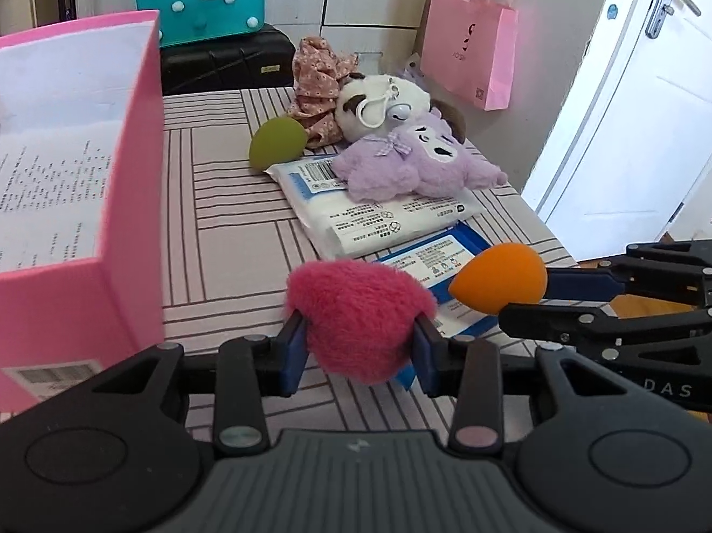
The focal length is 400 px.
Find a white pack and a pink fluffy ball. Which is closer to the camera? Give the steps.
White pack: at (340, 226), depth ≈ 26.2 cm
Pink fluffy ball: at (360, 309), depth ≈ 14.2 cm
Comparison: 14.2 < 26.2
Closer to the camera: pink fluffy ball
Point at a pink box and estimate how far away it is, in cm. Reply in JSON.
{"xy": [43, 124], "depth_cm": 29.3}
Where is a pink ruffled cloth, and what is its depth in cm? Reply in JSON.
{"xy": [319, 71], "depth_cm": 31.5}
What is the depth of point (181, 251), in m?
0.245
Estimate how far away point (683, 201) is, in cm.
121.4
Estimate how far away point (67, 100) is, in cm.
29.1
